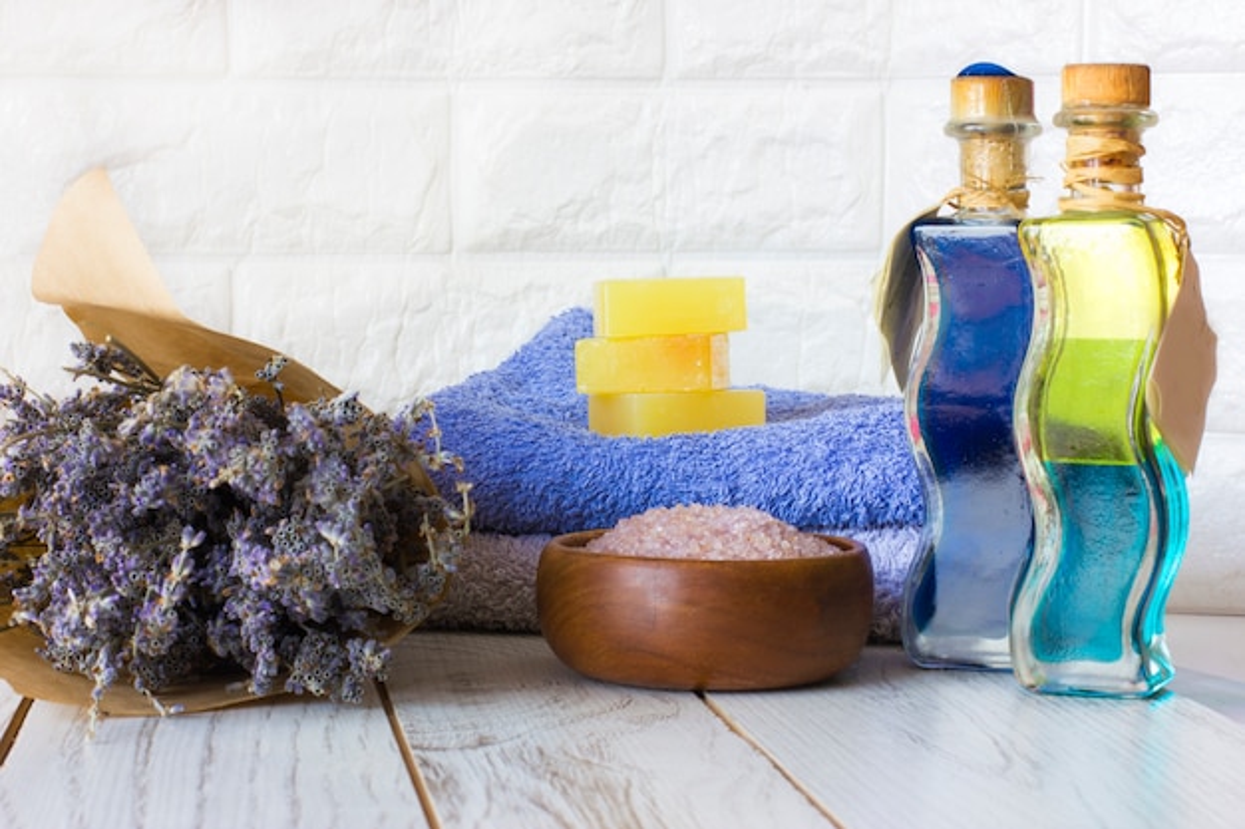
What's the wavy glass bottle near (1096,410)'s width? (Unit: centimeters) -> The wavy glass bottle near (1096,410): about 4.8 cm.
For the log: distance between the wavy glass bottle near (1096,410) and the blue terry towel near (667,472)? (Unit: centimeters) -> Roughly 18.5 cm.
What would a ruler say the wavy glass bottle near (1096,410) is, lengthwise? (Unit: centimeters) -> I'd guess 23.0 cm.
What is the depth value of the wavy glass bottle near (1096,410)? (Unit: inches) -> Roughly 34.1 in from the viewpoint.
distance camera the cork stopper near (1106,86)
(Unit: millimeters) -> It's roughly 844 mm from the lens.
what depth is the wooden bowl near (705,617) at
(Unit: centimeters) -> Estimated at 85.8 cm.
